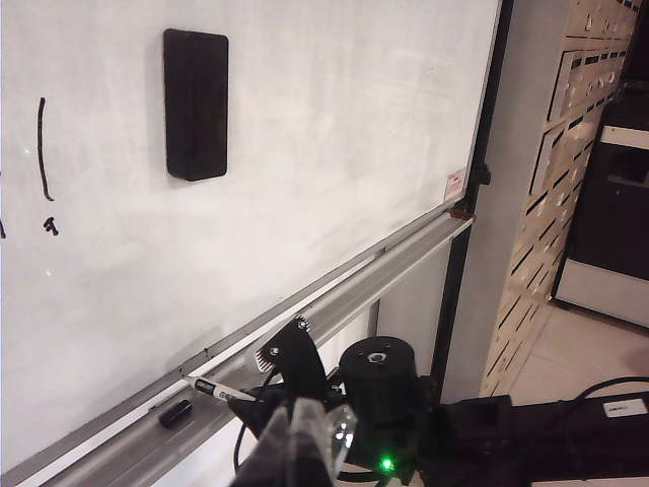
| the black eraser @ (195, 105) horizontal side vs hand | left |
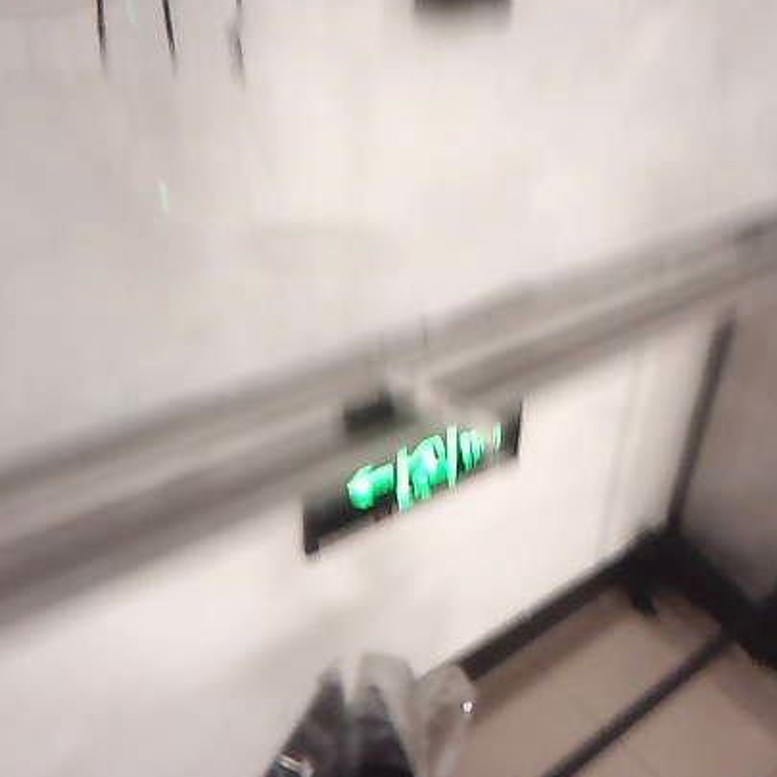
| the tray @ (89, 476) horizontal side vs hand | left |
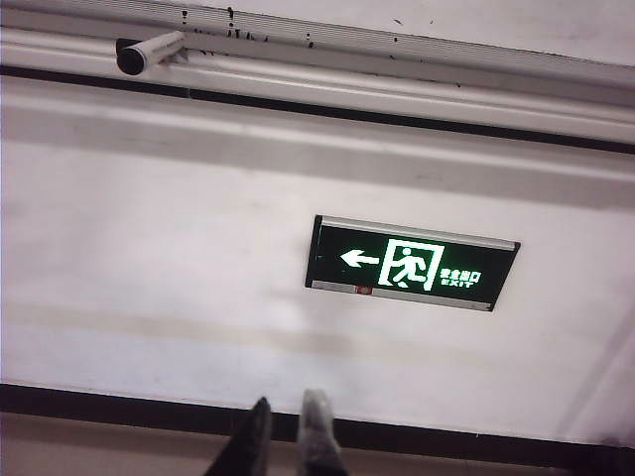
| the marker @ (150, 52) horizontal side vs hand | left |
